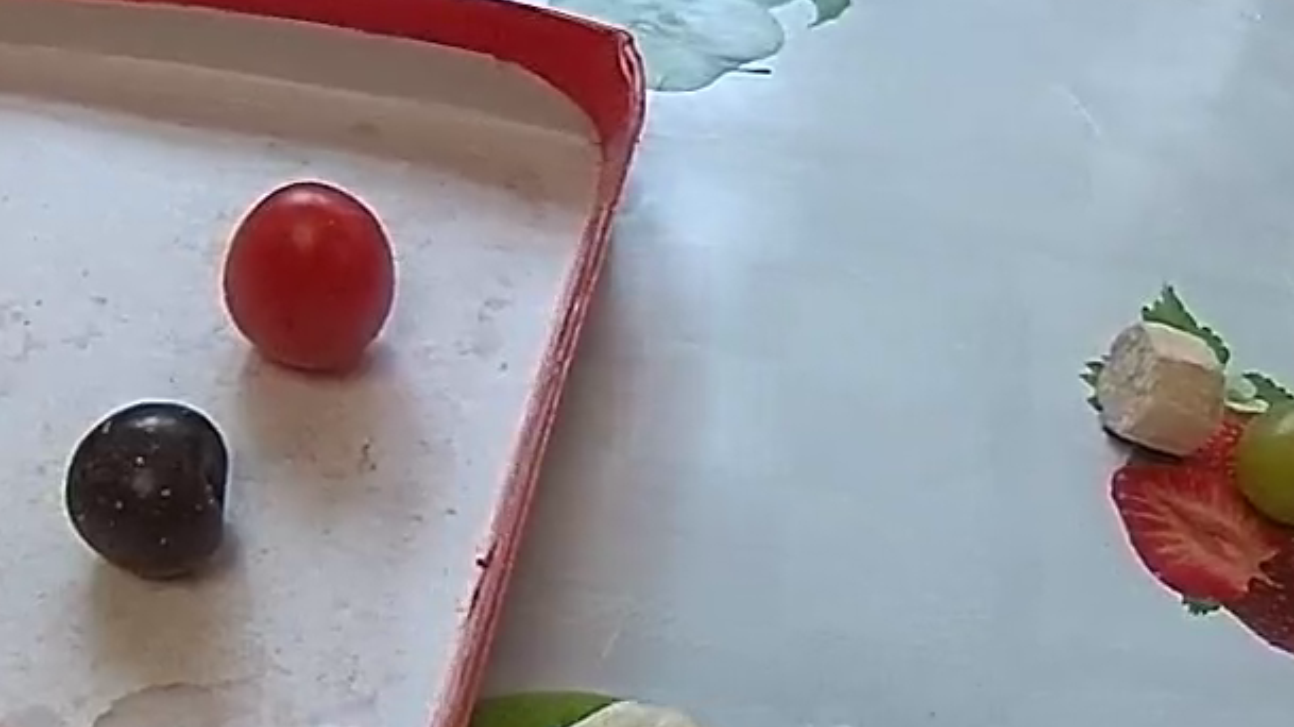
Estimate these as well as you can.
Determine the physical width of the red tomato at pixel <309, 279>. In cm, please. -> 3.1 centimeters or so.
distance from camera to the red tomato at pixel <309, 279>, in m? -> About 0.221 meters.
